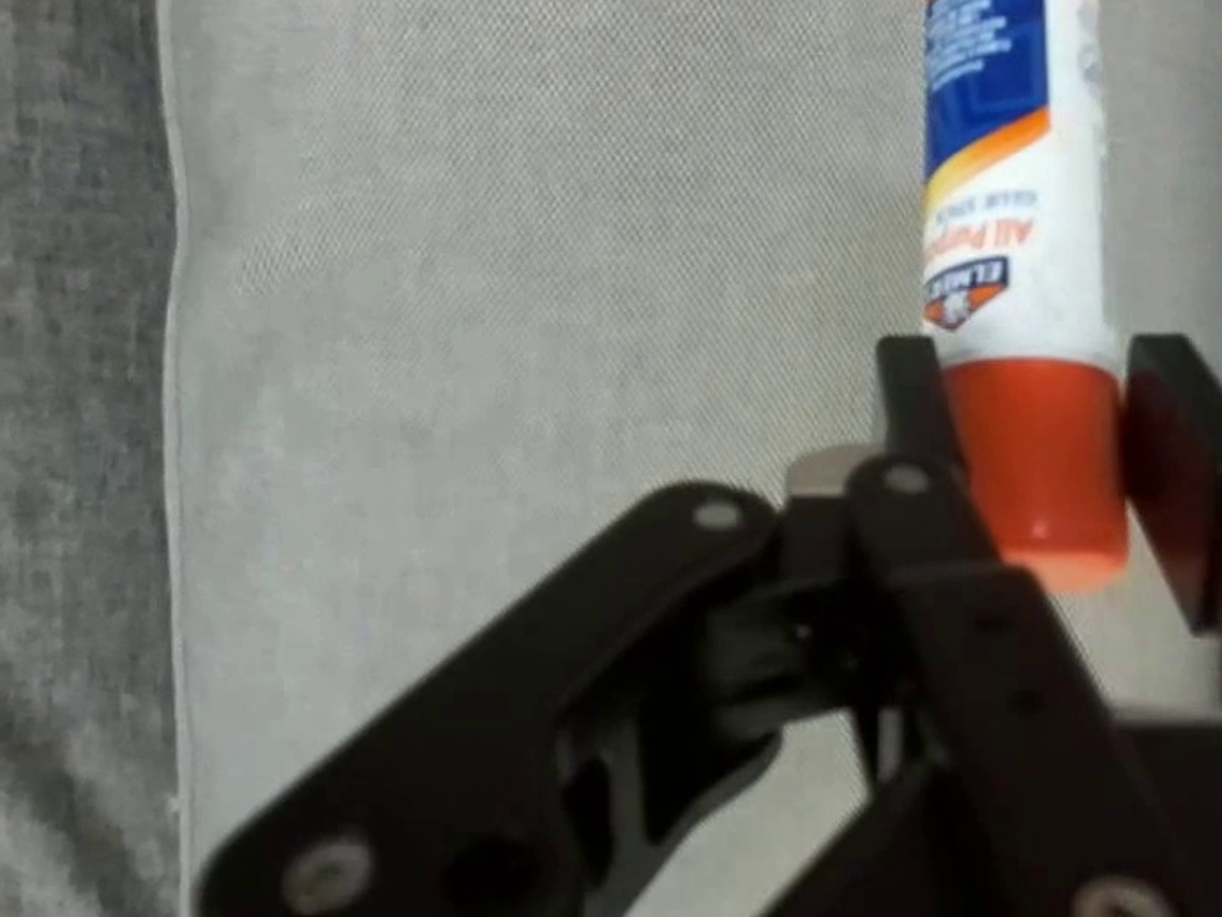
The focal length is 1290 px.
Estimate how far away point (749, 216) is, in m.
0.27
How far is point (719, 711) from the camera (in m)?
0.12
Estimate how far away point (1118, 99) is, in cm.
30.3
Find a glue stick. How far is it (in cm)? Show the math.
Pixel: (1016, 110)
Edges: (923, 237), (1102, 228)
Apparent size = √((1102 - 923)² + (237 - 228)²) = 179 px
Real size ≈ 2.3 cm
Depth = focal length · real size / apparent size = 1290 · 2.3 / 179 = 16.6 cm
